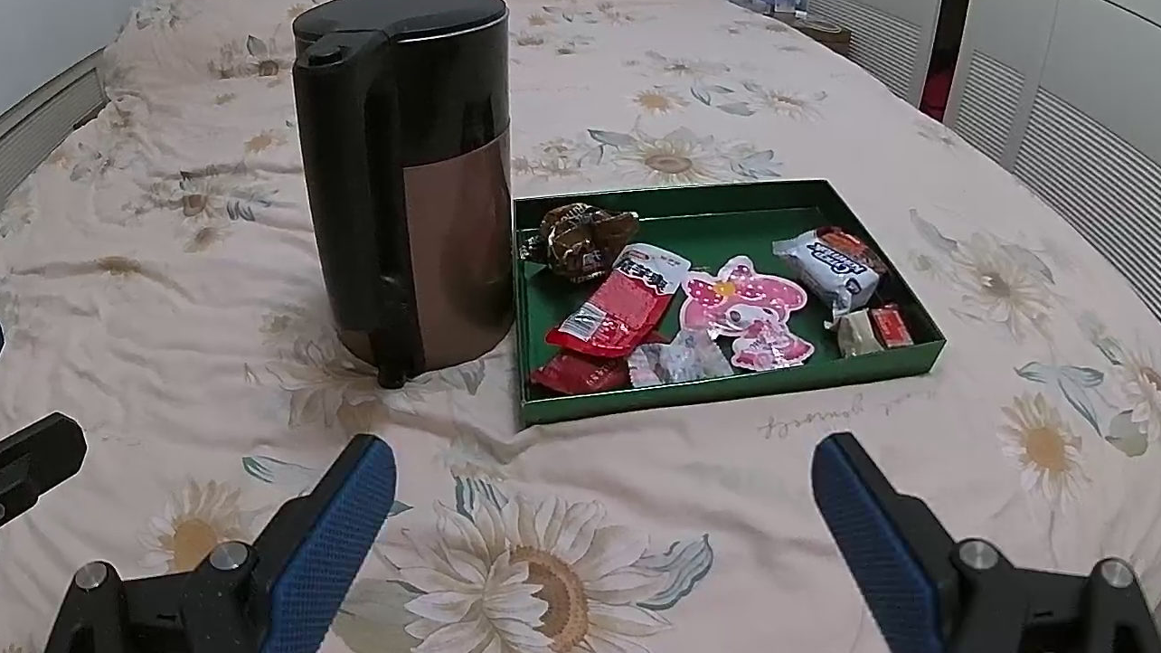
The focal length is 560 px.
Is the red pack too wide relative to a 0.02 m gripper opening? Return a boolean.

True

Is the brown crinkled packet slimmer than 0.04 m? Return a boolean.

False

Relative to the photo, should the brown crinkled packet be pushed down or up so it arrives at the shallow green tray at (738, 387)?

Down.

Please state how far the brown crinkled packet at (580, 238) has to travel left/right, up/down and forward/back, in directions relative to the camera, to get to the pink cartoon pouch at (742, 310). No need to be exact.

Right by 0.12 m, down by 0.05 m and back by 0.02 m.

